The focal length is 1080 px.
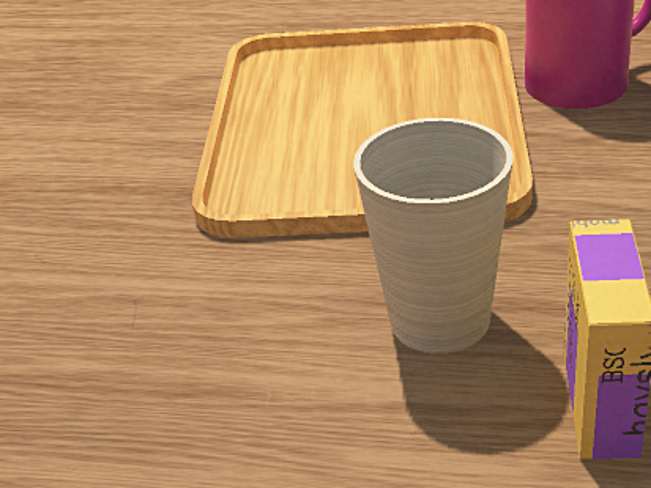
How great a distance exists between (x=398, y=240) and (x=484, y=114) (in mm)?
258

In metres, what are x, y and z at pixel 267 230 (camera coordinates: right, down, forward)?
(-0.035, -0.008, 0.655)

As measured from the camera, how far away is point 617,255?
18.74 inches

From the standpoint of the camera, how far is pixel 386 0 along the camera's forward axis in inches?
35.95

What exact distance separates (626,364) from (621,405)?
0.025 meters

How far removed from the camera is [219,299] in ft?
2.011

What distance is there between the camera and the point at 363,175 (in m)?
0.513

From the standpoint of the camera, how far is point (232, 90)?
0.804 metres

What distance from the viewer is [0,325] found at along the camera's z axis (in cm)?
61.4

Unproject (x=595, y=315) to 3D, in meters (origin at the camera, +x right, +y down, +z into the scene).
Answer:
(0.112, 0.030, 0.446)

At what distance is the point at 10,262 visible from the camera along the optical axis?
663 mm

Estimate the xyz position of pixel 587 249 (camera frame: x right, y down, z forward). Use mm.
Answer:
(117, 2, 482)

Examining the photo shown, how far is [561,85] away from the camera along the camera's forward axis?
0.736 metres

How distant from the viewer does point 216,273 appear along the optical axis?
633mm
